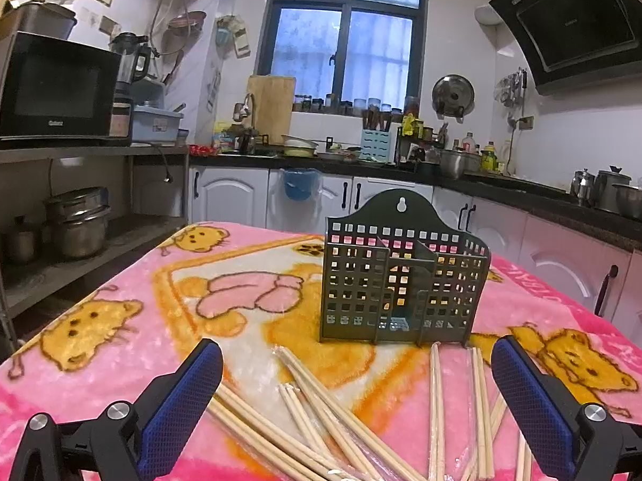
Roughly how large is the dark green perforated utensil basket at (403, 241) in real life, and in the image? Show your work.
Actual size: about 17.3 cm
Opposite edges: (403, 342), (409, 190)
Size in pixels = sqrt((409 - 403)^2 + (342 - 190)^2) = 152 px
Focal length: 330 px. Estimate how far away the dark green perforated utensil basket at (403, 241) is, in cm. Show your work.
Distance = focal length * actual size / size in pixels = 330 * 17.3 / 152 = 37.6 cm
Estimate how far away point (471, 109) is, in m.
1.988
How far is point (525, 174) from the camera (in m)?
1.624
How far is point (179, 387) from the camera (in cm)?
7.7
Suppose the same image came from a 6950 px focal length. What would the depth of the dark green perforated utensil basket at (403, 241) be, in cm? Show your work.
Distance = focal length * actual size / size in pixels = 6950 * 17.3 / 152 = 791.0 cm
